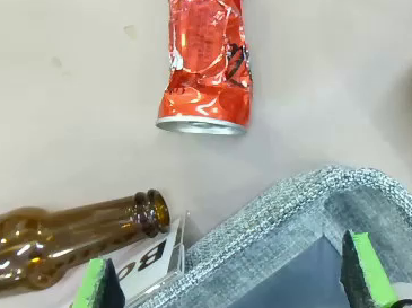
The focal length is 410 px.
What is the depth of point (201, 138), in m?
0.256
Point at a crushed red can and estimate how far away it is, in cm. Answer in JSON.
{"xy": [207, 29], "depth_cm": 21.9}
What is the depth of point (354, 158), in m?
0.240
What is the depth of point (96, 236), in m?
0.221
